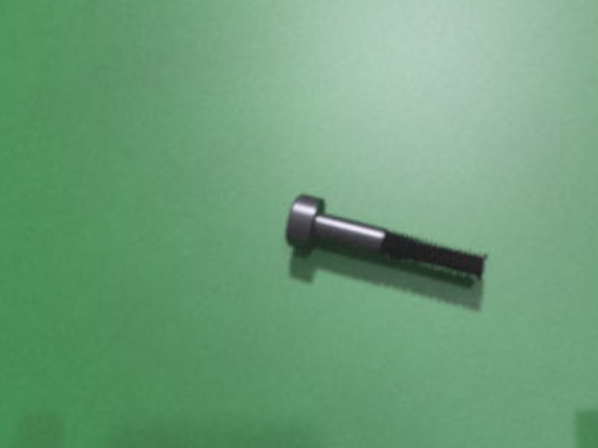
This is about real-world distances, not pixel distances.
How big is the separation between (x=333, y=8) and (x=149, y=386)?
98 mm

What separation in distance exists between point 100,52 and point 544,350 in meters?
0.125

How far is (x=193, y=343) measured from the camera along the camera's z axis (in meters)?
0.135

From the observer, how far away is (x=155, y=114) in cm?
15.5

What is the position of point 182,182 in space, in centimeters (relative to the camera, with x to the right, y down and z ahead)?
(-2.7, -0.9, 14.8)

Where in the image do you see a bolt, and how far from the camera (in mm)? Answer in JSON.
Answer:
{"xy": [372, 239], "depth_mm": 128}

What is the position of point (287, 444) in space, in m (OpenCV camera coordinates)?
(-0.002, 0.043, 0.125)

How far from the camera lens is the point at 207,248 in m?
0.142

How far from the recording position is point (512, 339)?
126 millimetres

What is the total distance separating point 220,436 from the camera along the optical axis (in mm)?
128

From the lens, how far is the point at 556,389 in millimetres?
122

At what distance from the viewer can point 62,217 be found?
0.150 meters

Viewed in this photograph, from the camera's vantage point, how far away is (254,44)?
0.518ft
